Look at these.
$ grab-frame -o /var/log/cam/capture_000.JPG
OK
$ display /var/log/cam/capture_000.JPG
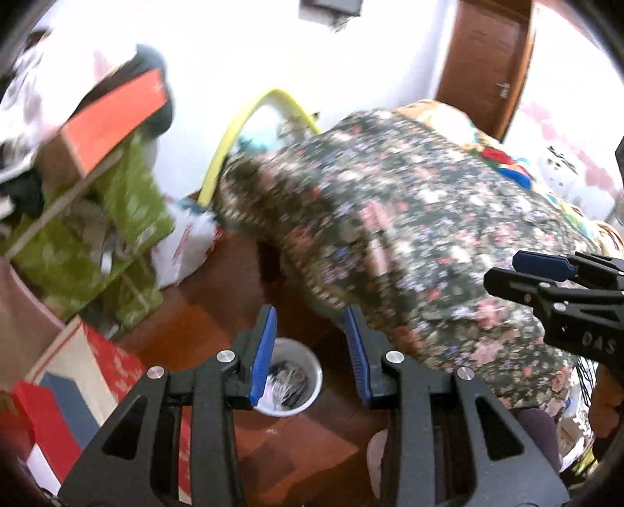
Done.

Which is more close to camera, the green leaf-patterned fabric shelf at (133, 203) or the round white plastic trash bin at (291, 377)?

the green leaf-patterned fabric shelf

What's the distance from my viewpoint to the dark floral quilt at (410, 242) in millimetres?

around 372 millimeters

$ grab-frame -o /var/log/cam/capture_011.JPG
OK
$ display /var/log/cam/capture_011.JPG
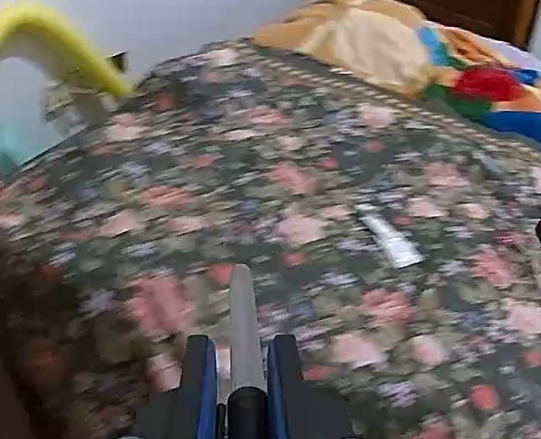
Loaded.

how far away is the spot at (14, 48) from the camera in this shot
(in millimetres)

around 1031 millimeters

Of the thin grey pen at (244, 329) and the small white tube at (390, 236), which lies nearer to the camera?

the thin grey pen

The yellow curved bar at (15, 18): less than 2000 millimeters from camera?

yes

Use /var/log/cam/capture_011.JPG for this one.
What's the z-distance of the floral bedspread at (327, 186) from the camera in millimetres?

around 623 millimeters

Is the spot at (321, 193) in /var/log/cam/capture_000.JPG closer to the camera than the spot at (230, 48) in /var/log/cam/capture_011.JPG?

yes

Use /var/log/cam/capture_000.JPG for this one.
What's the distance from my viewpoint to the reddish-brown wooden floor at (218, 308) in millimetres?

around 743 millimeters

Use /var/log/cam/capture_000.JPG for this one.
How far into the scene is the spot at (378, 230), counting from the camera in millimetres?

around 369 millimeters

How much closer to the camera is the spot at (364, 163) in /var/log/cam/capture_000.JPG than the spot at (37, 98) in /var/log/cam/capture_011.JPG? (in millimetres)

678 millimeters

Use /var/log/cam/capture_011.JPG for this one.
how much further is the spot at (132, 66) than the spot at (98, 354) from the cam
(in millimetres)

around 1046 millimeters

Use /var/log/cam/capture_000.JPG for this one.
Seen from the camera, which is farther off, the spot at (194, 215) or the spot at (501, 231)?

the spot at (194, 215)

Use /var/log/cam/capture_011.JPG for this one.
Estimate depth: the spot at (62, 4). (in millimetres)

around 1117 millimeters

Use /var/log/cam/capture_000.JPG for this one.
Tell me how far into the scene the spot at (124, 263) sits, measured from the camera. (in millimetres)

around 446 millimeters

